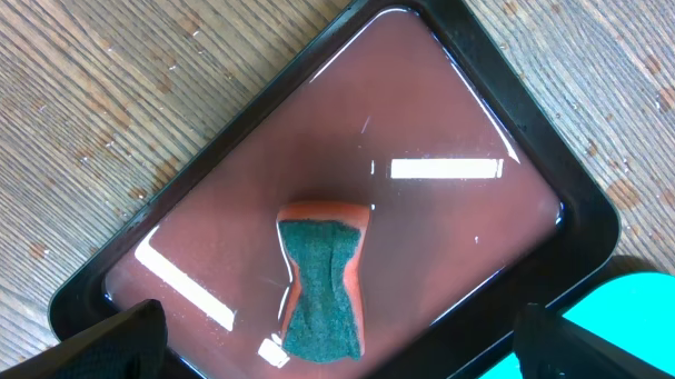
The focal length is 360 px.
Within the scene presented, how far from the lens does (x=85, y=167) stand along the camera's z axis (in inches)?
8.52

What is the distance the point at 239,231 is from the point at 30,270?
0.140 m

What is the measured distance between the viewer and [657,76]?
0.685ft

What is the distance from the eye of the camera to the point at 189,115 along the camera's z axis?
21.0 cm

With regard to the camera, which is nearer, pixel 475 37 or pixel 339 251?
pixel 475 37

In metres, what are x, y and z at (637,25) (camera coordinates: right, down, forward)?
(0.171, -0.094, 0.202)

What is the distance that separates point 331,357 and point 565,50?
0.742ft

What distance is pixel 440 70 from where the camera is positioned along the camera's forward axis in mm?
201

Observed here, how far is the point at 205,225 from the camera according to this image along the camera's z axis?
0.222 m

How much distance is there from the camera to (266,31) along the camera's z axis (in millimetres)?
200

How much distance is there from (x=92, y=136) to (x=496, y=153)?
0.239 m

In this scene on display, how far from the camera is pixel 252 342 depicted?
0.798 feet

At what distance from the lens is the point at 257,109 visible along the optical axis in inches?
7.95

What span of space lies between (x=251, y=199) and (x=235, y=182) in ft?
0.046

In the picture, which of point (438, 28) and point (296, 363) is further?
point (296, 363)

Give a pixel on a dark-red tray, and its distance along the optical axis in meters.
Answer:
[207,202], 0.219 meters

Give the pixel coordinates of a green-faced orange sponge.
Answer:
(323, 281)

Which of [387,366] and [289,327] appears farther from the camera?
[387,366]

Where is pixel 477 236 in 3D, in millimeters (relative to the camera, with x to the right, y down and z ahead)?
(88, 30, 226)
